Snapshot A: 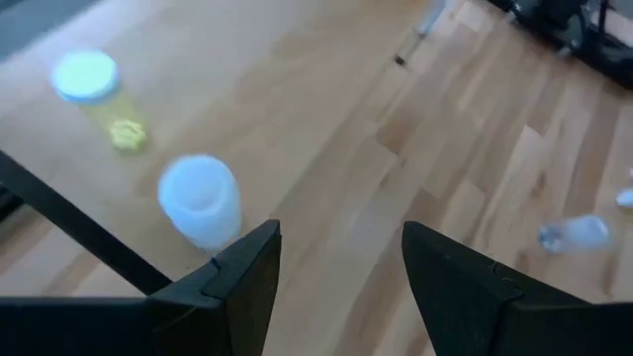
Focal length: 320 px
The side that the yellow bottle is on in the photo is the left.
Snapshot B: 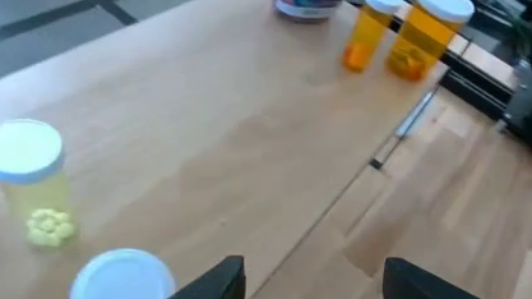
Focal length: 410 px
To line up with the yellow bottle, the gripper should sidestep right.
